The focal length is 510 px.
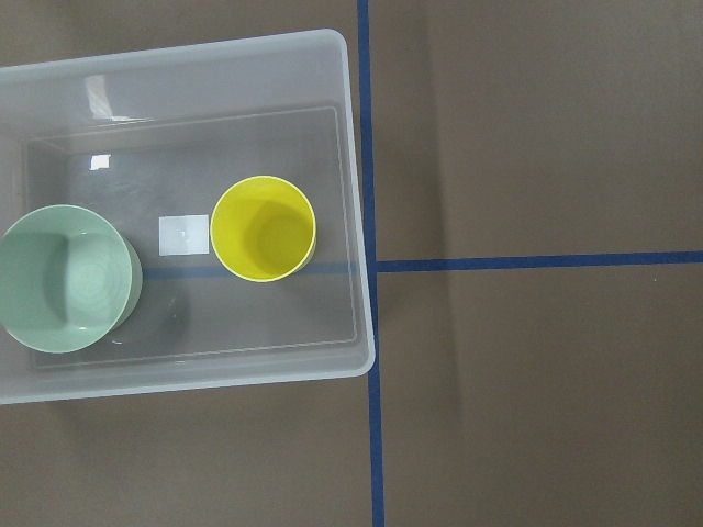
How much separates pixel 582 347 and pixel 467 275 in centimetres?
11.3

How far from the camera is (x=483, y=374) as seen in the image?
43.0 cm

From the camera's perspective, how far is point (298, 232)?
444mm

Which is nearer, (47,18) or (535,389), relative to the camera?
(535,389)

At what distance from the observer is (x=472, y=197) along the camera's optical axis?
1.449 ft

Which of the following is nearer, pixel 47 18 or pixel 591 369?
pixel 591 369

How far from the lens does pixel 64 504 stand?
0.441 metres

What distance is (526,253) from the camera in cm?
43.6

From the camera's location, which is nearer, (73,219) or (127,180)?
(73,219)

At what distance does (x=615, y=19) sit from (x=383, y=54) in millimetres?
205

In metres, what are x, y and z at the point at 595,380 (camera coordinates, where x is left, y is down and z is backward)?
(-0.203, 0.095, -0.425)

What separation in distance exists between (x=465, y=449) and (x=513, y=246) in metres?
0.176

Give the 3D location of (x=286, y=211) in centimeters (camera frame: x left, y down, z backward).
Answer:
(5.7, -4.8, -44.0)

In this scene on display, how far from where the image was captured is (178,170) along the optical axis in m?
0.458

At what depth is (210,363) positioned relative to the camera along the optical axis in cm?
42.0

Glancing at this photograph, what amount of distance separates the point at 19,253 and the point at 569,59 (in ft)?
1.628

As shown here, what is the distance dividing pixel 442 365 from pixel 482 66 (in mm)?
263

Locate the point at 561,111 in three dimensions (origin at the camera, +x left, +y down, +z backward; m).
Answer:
(-0.182, -0.135, -0.443)

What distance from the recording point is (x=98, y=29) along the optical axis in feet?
1.547

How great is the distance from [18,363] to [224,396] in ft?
0.595

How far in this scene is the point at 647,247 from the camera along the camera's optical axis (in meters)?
0.431
